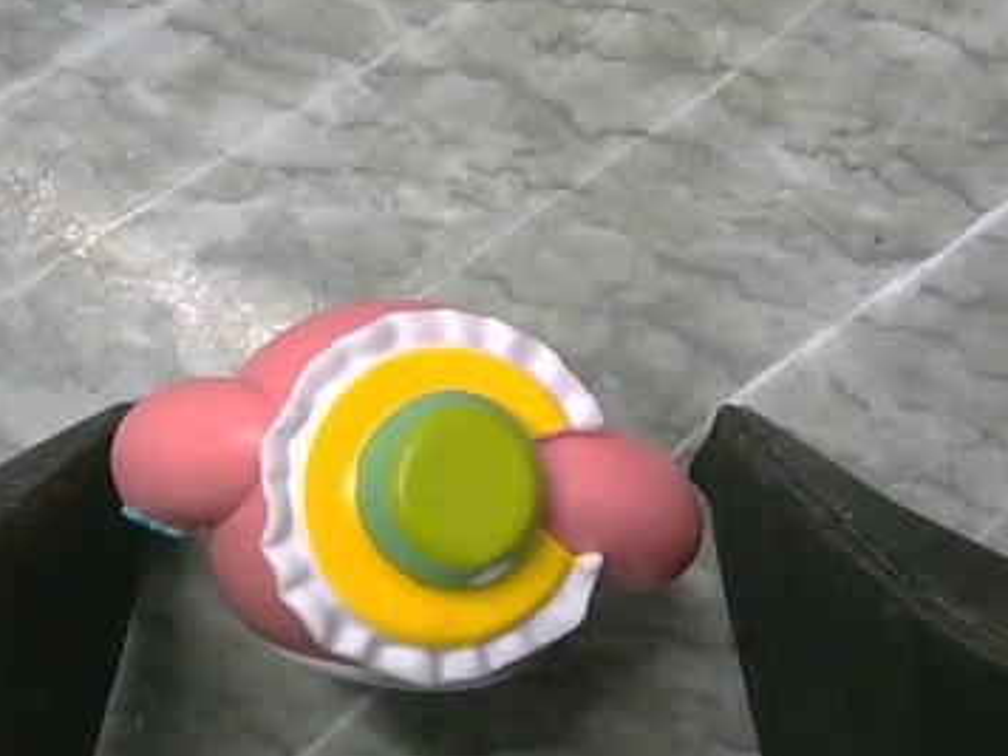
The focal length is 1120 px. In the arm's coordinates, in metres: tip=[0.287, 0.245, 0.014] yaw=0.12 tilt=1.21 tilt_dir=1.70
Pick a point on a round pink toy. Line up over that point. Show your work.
Round pink toy: at (409, 488)
Spot straight below the gripper: (427, 435)
Gap right in the image ≈ 0.002 m
Gap up in the image ≈ -0.015 m
Image right, in the arm's axes = (cos(yaw), sin(yaw)) = (cos(0.12), sin(0.12)) = (0.993, 0.120)
Image up, in the arm's axes = (-sin(yaw), cos(yaw)) = (-0.120, 0.993)
Move = gap right × image right + gap up × image up = 0.002 × (0.993, 0.120) + (-0.015) × (-0.120, 0.993) = (0.004, -0.015) m
Goal = tip + move = (0.287, 0.245) + (0.004, -0.015) = (0.291, 0.230) m
Length of the move = √(0.004² + (-0.015)²) = 0.016 m
Lined up before moving (within 0.02 m)? 0.016 < 0.02, so yes
